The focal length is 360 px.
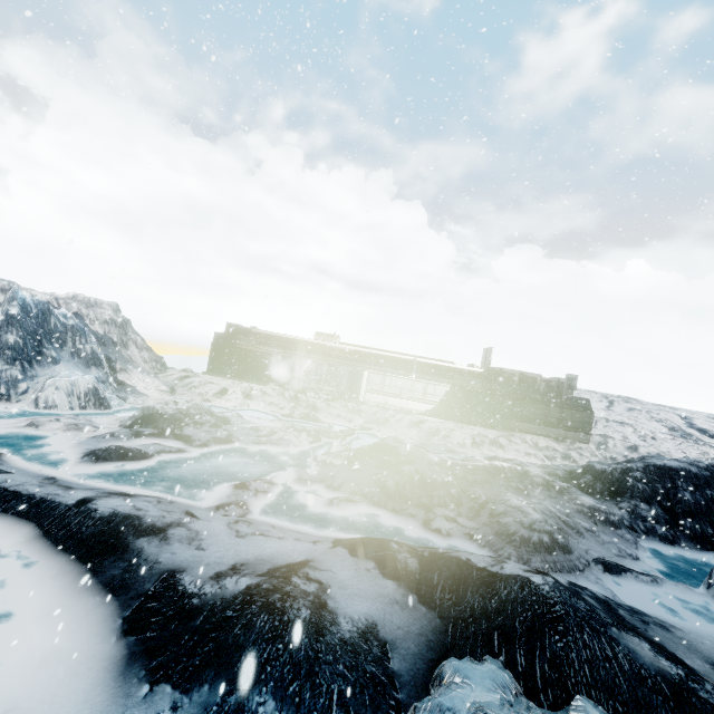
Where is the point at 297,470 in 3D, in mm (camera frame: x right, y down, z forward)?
(-2362, 4480, 14125)

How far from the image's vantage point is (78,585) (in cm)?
645

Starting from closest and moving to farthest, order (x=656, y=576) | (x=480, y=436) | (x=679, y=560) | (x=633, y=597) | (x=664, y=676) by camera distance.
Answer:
(x=664, y=676) → (x=633, y=597) → (x=656, y=576) → (x=679, y=560) → (x=480, y=436)

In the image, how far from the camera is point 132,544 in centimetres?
742

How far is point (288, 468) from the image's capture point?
14750 mm

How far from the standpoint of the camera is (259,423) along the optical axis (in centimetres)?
2086

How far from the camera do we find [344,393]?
30.3 m

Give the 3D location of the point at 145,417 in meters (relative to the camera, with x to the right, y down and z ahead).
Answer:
(-9.33, 2.68, 15.75)

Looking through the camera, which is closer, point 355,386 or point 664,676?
point 664,676

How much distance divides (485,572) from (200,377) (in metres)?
25.5

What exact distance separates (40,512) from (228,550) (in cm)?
451

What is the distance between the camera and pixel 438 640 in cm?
606

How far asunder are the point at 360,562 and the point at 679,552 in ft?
42.9

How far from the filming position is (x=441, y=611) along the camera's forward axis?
661 cm

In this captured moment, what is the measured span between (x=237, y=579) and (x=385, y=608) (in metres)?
2.78

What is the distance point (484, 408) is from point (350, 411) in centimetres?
1106

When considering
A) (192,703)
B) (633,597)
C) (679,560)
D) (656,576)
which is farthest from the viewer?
(679,560)

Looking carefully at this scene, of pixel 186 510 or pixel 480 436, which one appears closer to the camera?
pixel 186 510

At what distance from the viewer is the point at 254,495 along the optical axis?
11.2 meters

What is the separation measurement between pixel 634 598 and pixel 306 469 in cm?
1105

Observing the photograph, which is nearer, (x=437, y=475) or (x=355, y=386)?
(x=437, y=475)

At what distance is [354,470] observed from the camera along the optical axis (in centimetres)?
1434

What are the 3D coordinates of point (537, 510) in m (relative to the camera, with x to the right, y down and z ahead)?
(6.36, 5.41, 12.60)
